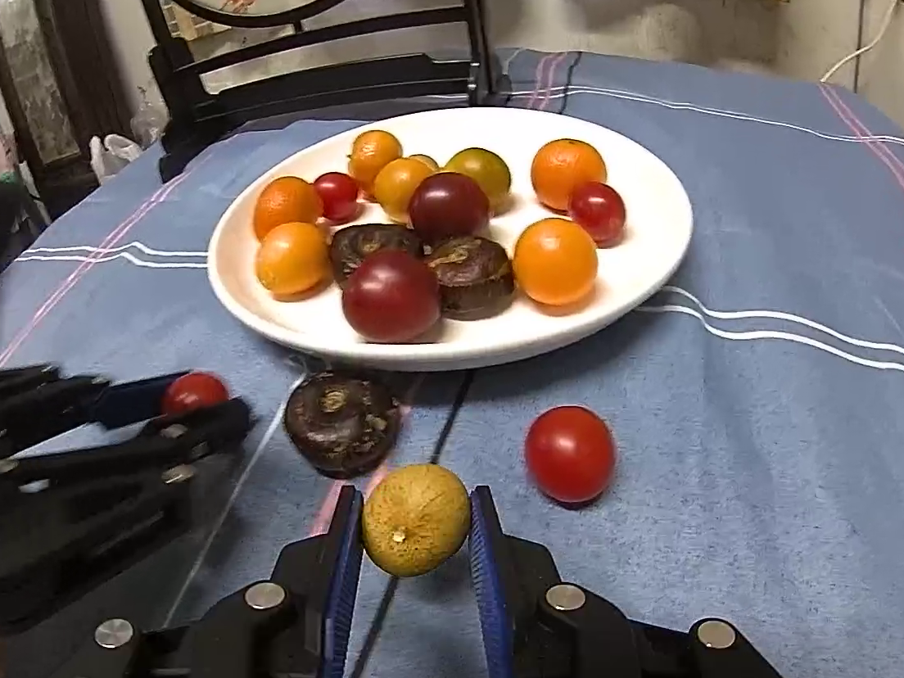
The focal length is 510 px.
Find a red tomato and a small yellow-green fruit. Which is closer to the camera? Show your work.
Red tomato: pixel (570, 443), depth: about 14.9 cm
Small yellow-green fruit: pixel (415, 513), depth: about 11.1 cm
Depths: 11.1 < 14.9
Closer to the camera: small yellow-green fruit
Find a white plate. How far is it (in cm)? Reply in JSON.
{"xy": [520, 339], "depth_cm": 16.7}
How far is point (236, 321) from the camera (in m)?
0.259
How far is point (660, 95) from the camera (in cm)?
40.1
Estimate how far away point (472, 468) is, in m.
0.175
